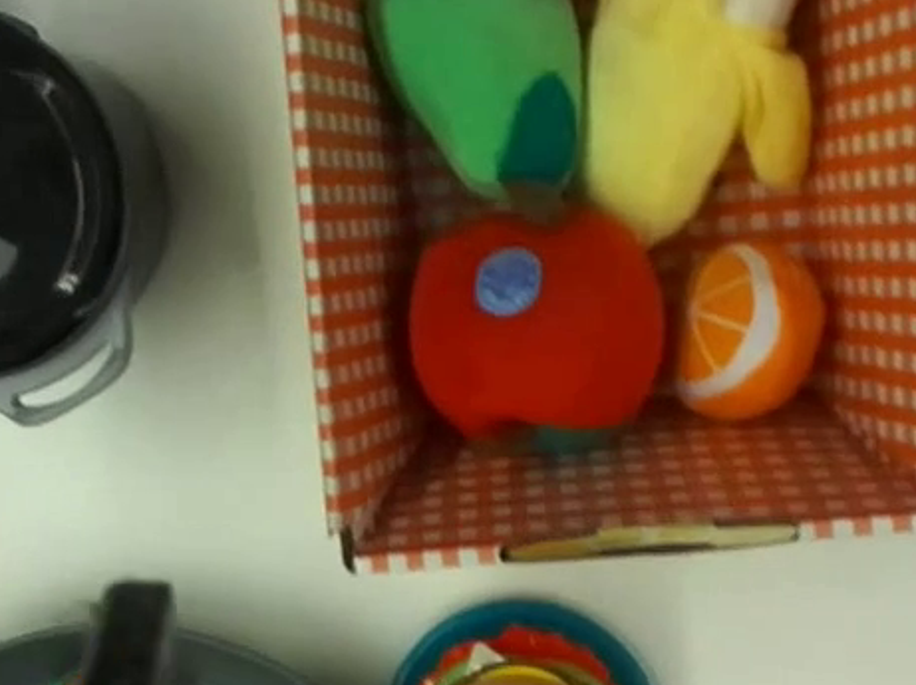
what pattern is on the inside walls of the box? red and white checks
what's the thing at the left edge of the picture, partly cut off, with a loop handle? a dark pot with a grey handle
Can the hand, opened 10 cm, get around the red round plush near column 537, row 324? yes
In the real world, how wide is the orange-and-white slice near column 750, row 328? about 4.4 cm
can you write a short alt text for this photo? plush toy fruit in a checked box on a white surface, with cookware and a dish of toy food nearby.
